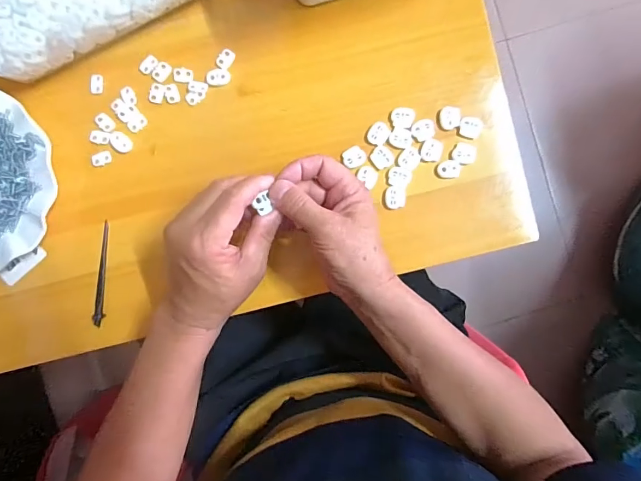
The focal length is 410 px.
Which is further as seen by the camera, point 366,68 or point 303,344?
point 303,344

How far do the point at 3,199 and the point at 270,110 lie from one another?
27.3 centimetres

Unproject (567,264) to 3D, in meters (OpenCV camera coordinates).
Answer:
(0.556, 0.054, 0.932)

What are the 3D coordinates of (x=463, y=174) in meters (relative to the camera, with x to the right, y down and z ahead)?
(0.143, -0.066, 0.415)

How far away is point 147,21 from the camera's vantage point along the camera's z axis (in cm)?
39.9

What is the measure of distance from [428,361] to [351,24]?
33.0 centimetres

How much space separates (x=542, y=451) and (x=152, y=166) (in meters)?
0.436

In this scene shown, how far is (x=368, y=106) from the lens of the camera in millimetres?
416

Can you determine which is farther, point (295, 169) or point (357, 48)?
point (357, 48)

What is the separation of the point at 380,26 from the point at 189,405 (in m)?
0.404

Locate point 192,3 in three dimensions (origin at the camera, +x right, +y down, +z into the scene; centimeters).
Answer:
(-12.9, -23.8, 41.6)

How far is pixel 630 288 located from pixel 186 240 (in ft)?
2.802

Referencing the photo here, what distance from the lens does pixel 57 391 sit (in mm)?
848

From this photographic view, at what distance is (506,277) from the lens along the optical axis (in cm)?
100.8

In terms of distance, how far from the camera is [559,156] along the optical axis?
1050 millimetres

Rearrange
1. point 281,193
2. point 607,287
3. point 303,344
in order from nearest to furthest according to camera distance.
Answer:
point 281,193
point 303,344
point 607,287

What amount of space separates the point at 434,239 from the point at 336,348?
174mm

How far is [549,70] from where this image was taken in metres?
1.003

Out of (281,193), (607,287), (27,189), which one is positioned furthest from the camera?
(607,287)

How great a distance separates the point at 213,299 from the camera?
12.93 inches

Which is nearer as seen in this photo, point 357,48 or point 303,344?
point 357,48

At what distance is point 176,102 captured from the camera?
1.357ft

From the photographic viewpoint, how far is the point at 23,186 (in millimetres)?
400
